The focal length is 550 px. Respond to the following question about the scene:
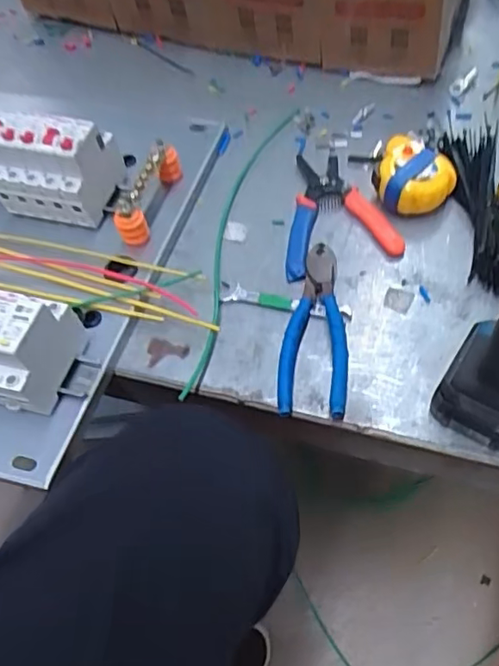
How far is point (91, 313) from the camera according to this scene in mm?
496

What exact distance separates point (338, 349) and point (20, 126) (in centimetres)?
33.0

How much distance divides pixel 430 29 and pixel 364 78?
3.23 inches

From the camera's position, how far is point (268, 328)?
0.48 m

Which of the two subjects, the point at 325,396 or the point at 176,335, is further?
the point at 176,335

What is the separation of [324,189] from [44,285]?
274 millimetres

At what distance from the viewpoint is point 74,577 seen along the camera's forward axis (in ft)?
1.21

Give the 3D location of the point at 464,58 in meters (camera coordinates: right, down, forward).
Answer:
(0.260, -0.318, 0.683)

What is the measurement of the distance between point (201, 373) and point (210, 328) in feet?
0.13

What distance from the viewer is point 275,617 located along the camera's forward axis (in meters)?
0.74

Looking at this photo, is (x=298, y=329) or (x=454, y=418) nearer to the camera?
(x=454, y=418)

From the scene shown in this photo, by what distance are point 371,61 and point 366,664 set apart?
29.88 inches

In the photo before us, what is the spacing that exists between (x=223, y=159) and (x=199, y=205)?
68 millimetres

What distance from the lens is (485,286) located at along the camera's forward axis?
477 millimetres

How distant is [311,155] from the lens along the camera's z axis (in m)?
0.60

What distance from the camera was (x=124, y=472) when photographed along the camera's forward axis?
37.9 cm

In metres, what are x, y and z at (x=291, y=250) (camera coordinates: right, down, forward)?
(0.042, -0.070, 0.518)

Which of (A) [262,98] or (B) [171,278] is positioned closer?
(B) [171,278]

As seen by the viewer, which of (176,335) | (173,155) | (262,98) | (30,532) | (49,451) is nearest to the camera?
(30,532)

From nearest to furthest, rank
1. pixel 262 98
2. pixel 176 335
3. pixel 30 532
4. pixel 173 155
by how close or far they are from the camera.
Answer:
pixel 30 532 < pixel 176 335 < pixel 173 155 < pixel 262 98

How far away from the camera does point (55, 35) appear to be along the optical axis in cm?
76.6

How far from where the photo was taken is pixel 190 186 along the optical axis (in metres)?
0.59

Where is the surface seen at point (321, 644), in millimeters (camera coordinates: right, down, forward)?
(100, 439, 712)
